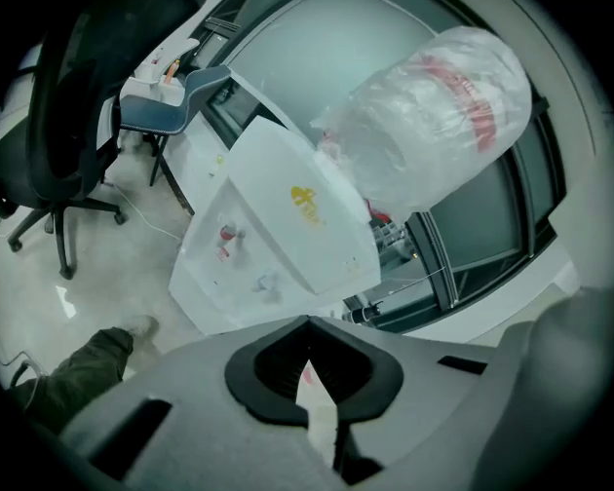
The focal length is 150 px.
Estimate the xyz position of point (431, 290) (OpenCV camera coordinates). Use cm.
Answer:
(106.8, 39.1, 101.7)

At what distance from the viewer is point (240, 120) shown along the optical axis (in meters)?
1.091

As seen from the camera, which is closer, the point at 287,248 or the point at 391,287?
the point at 287,248

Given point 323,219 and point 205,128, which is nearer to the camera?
point 323,219

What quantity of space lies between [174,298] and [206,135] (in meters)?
0.984

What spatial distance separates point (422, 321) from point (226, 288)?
129.8 cm

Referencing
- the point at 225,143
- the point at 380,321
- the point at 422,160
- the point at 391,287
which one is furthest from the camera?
the point at 391,287

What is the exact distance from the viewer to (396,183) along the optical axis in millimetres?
209

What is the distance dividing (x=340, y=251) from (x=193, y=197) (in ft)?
3.098

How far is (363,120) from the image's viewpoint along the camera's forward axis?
16.8 centimetres

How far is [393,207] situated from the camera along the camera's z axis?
0.856ft

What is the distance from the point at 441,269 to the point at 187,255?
4.007ft

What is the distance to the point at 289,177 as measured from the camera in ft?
0.572

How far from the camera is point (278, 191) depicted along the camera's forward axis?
186 mm

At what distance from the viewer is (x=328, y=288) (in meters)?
0.223

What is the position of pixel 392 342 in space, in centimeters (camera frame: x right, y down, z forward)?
(4.4, 5.1, 6.2)

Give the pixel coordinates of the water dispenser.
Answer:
[278,241]

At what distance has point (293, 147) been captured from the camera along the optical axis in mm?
163
